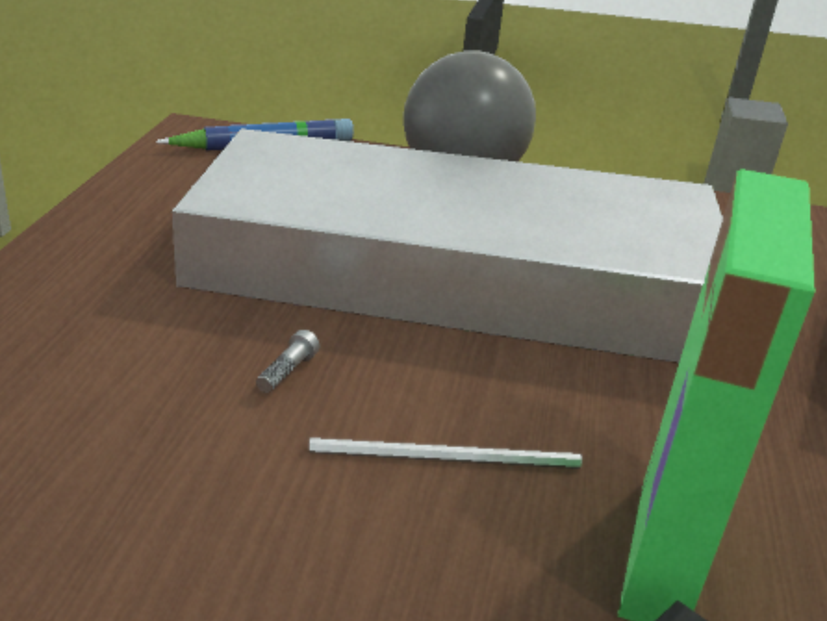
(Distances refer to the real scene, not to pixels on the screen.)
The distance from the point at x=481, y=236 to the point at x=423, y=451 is 8.2 cm.
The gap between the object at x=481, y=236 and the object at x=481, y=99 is 1.8 cm.
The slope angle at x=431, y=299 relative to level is 90 degrees.
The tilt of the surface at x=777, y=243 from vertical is 90 degrees.
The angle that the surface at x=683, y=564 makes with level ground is 90 degrees.
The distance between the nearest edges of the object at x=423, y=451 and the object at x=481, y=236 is 5.6 cm.
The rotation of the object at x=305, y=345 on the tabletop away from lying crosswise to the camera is 66 degrees.
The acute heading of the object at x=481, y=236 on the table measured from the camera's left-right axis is 8 degrees.
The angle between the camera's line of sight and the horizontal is 32 degrees.
